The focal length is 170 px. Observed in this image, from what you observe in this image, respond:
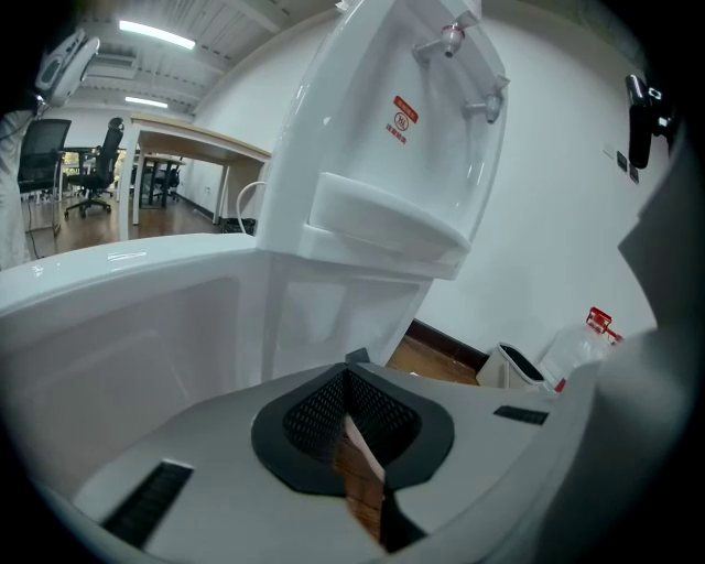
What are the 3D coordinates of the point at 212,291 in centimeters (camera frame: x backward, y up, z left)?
(-8.2, -0.7, 8.2)

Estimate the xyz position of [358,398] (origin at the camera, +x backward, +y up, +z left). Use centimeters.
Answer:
(-8.6, -7.1, -0.5)

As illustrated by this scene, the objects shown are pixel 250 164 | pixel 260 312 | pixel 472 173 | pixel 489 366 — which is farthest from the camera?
pixel 250 164

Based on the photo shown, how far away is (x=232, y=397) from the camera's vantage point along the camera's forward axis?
0.06 meters

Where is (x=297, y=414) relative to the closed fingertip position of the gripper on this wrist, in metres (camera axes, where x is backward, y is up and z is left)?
(0.050, -0.007, 0.031)

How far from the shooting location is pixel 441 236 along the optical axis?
0.12m

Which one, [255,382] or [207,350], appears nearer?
[207,350]

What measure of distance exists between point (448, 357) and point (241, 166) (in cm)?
215.5

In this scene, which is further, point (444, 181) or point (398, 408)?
point (444, 181)

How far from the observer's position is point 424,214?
0.337ft

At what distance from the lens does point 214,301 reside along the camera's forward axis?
0.09 m

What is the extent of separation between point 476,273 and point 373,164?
720 millimetres

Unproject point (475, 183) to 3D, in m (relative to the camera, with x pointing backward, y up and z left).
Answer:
(-0.195, 0.147, -0.191)

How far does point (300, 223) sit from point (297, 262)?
0.05m

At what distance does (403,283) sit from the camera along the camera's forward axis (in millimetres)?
249

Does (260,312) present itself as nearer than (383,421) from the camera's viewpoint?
No

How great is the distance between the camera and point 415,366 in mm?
598

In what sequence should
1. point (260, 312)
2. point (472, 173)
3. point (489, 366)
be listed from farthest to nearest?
1. point (489, 366)
2. point (472, 173)
3. point (260, 312)

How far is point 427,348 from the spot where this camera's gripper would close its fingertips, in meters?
0.77

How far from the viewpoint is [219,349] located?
0.344 ft

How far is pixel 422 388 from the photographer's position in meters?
0.07

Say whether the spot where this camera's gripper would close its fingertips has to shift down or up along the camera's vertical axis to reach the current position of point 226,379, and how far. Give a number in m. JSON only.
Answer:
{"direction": "down", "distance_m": 0.041}

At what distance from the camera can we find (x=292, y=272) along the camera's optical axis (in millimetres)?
144

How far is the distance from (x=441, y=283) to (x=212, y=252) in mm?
790

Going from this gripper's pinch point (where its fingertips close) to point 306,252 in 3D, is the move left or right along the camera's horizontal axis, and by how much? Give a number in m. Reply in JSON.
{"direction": "left", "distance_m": 0.036}

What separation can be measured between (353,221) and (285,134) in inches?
2.57
